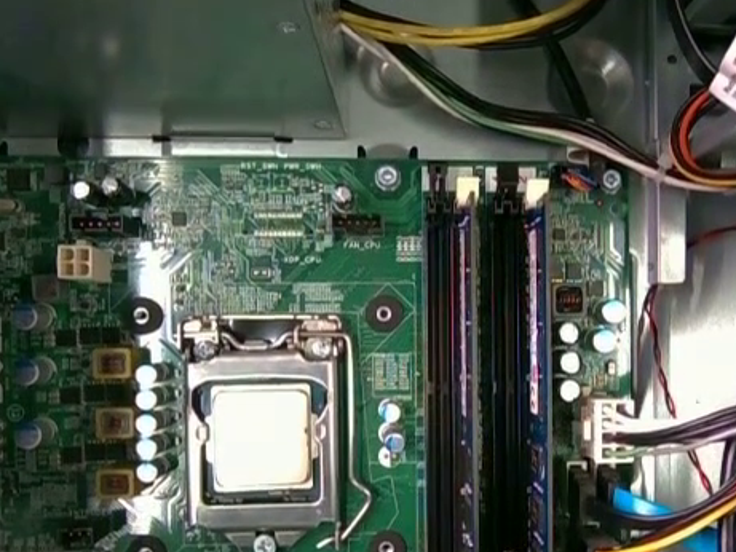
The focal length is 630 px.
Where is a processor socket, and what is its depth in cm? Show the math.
Position in the image: (264, 437)
Edges: (257, 384), (260, 489)
Size in pixels = sqrt((260 - 257)^2 + (489 - 384)^2) = 105 px
True size: about 3.2 cm
Depth = focal length * true size / size in pixels = 630 * 3.2 / 105 = 19.2 cm
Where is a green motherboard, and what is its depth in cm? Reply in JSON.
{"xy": [375, 276], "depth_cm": 20.2}
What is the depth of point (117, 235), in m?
0.194
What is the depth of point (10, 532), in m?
0.194
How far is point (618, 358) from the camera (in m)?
0.205
